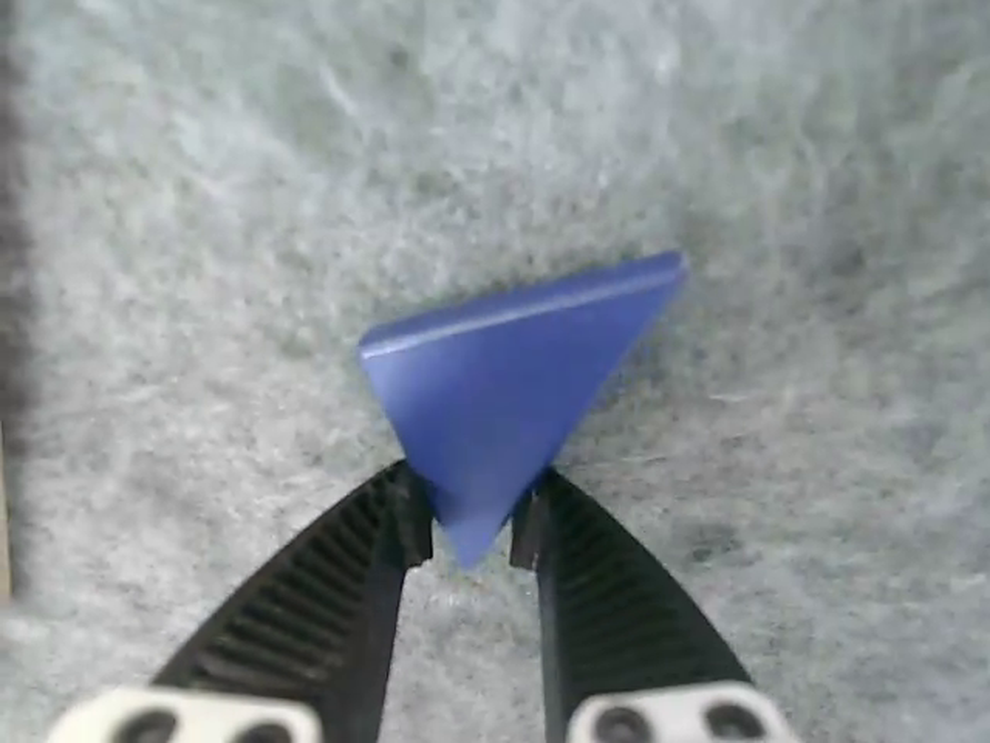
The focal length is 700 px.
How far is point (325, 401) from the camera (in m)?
0.11
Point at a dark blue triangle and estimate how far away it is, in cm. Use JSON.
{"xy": [518, 373], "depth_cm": 10.0}
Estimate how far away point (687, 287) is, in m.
0.10
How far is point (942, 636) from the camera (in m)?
0.13
